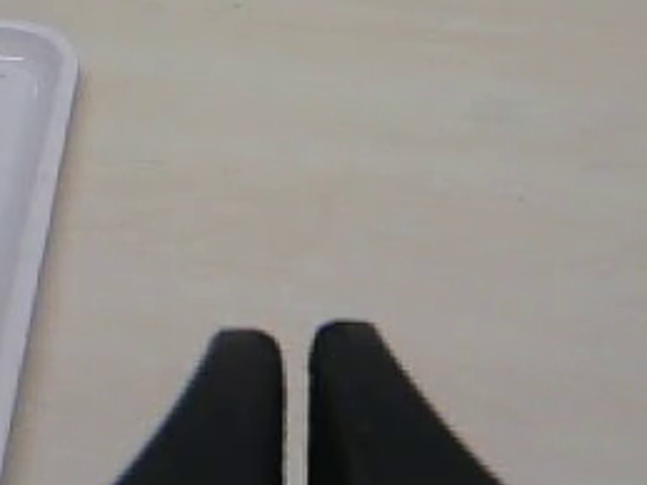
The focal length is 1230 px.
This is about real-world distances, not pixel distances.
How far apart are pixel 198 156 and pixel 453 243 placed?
102mm

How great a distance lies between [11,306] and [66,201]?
0.196ft

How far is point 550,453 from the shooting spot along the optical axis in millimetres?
377

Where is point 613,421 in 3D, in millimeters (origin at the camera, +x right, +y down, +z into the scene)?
(88, 54, 391)

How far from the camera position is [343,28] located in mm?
556

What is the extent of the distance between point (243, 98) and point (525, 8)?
0.168 m

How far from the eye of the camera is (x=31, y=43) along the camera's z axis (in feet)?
1.648

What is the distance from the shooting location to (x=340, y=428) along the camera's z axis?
0.314 ft

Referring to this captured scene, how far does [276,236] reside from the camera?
436 mm

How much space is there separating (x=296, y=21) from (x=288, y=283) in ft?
0.581

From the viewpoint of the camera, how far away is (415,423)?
3.77 inches

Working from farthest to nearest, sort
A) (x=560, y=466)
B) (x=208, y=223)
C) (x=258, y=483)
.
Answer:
(x=208, y=223), (x=560, y=466), (x=258, y=483)

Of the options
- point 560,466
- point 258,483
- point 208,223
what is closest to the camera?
point 258,483

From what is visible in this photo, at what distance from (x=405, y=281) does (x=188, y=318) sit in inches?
3.07

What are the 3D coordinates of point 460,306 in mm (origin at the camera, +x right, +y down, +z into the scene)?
(46, 21, 421)

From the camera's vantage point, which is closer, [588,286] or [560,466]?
[560,466]

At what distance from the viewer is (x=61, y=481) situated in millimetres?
347

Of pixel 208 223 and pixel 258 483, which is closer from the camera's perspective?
pixel 258 483

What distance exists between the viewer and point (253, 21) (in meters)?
0.549

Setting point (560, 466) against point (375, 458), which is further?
point (560, 466)

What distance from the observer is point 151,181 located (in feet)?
1.480

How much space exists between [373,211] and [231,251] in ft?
0.193

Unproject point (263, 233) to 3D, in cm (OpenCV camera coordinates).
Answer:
(-2.1, -0.3, 43.6)
